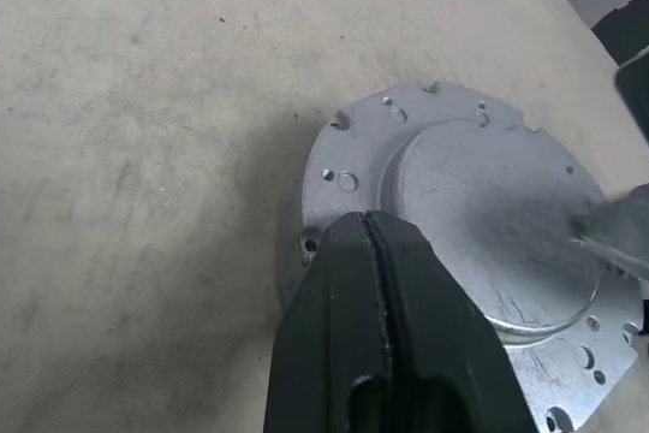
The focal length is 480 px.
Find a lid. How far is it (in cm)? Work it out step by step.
Location: (468, 197)
Edges: (307, 160), (637, 329)
Apparent span = sqrt((637 - 307)**2 + (329 - 160)**2) = 371 px
Physical span ~ 9.3 cm
Depth = focal length * physical span / apparent span = 480 * 9.3 / 371 = 12.0 cm
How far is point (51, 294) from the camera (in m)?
0.082
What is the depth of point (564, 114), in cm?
28.8
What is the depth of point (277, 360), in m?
0.065
